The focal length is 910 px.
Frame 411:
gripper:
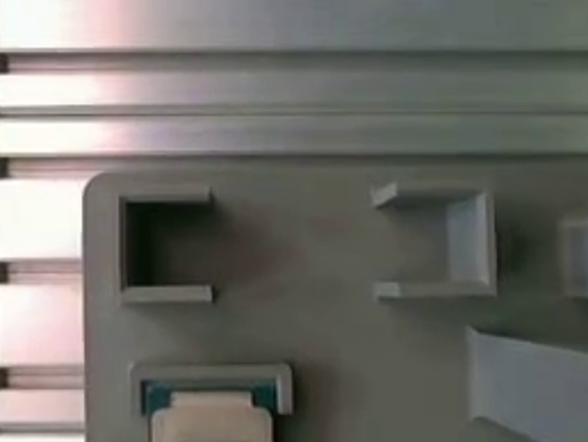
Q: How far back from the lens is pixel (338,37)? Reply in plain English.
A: Pixel (338,37) has a depth from the camera of 34.9 centimetres.
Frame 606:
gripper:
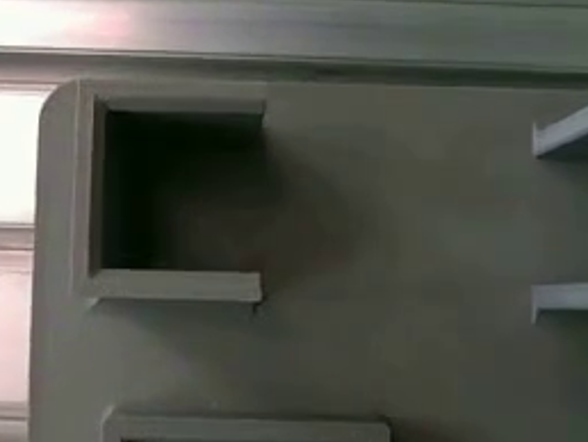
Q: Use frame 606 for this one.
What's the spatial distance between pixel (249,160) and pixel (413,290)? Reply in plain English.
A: Between pixel (249,160) and pixel (413,290), the distance is 4.5 centimetres.
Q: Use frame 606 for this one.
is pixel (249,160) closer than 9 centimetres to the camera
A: no
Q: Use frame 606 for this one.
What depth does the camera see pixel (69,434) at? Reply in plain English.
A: The distance between the lens and pixel (69,434) is 18.7 centimetres.
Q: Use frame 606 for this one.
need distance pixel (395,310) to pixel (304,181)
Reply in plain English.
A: A string stretched from pixel (395,310) to pixel (304,181) would measure 3.4 centimetres.
